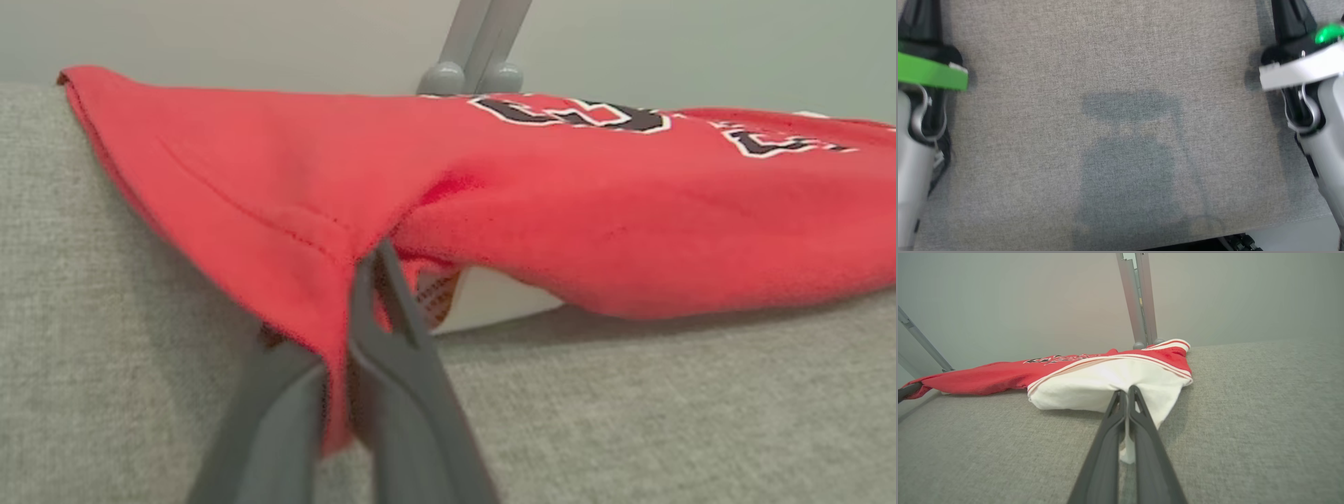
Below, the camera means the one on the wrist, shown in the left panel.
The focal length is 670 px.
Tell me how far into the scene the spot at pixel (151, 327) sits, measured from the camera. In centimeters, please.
10.3 centimeters
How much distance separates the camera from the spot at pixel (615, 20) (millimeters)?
606 millimeters
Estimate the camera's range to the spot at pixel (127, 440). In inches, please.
3.5 inches
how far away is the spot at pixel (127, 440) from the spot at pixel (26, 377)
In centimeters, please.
1.8 centimeters
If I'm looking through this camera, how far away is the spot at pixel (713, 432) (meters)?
0.128 meters
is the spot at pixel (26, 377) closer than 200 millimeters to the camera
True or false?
True
